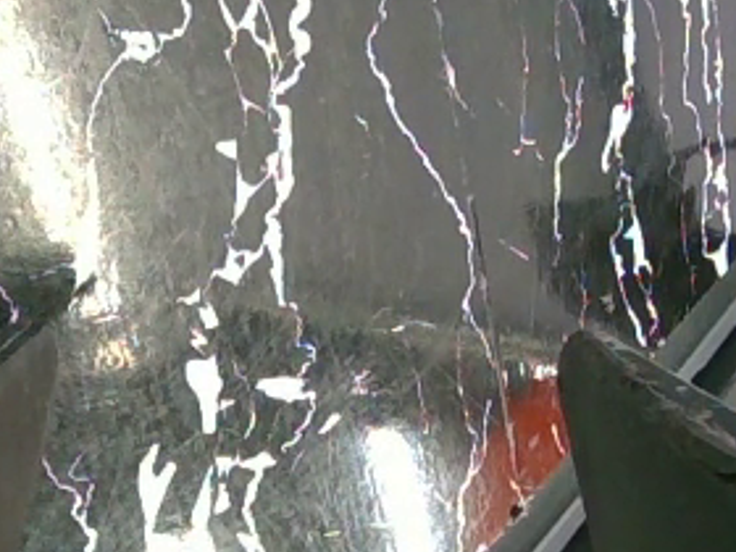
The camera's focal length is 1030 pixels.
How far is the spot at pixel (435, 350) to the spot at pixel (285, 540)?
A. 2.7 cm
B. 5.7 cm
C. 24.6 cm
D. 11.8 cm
B
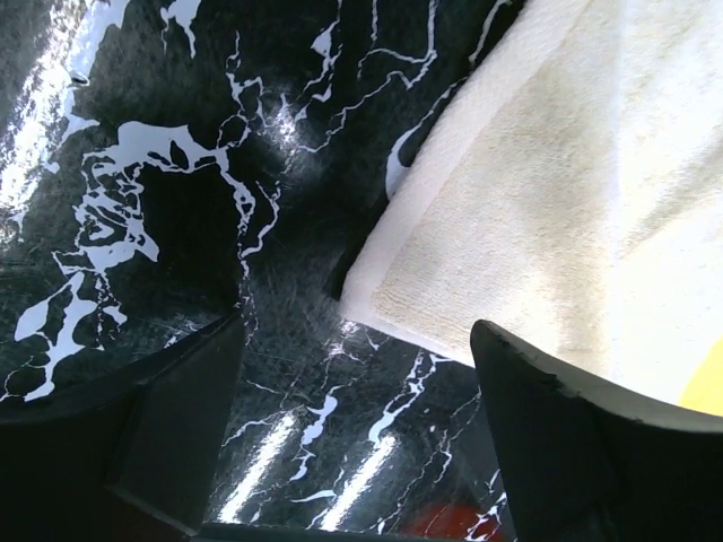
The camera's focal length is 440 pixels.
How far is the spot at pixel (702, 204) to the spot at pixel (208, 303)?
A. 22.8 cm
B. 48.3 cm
A
